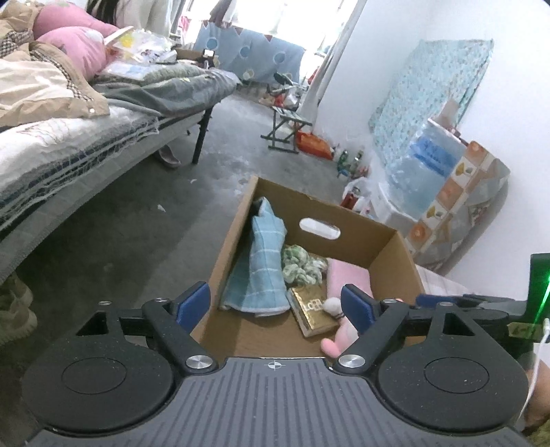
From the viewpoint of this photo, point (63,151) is 0.31 metres away.
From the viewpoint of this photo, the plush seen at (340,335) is 0.31 metres away.
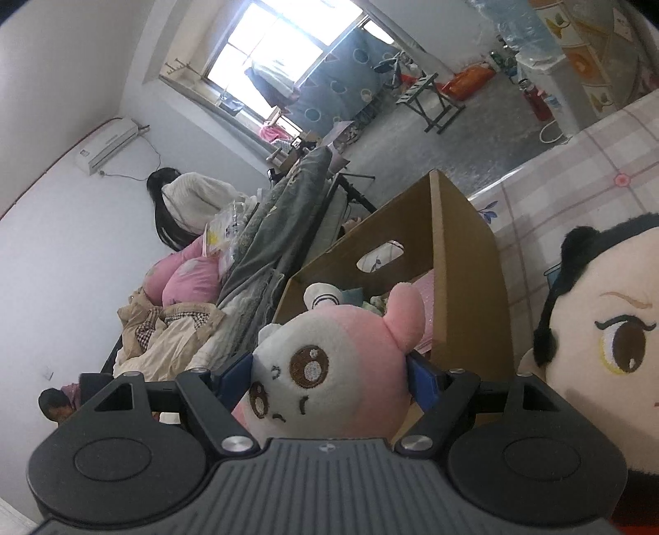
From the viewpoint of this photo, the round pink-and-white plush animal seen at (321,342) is 0.11 metres away.
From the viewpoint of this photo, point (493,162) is 1.07 metres away.
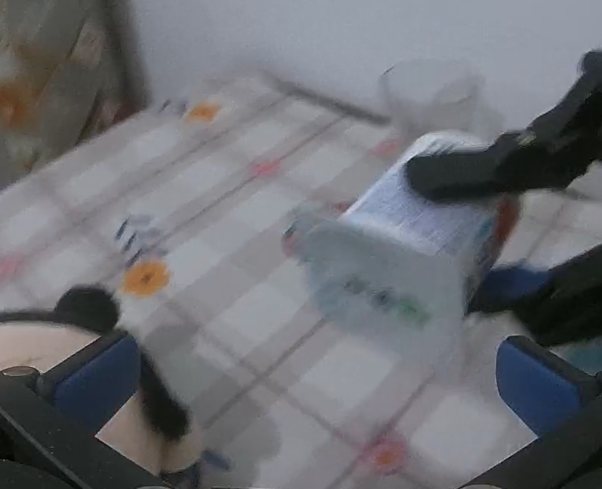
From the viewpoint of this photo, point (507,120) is 0.42 metres away.
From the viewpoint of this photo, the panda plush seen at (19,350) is 0.21 metres away.
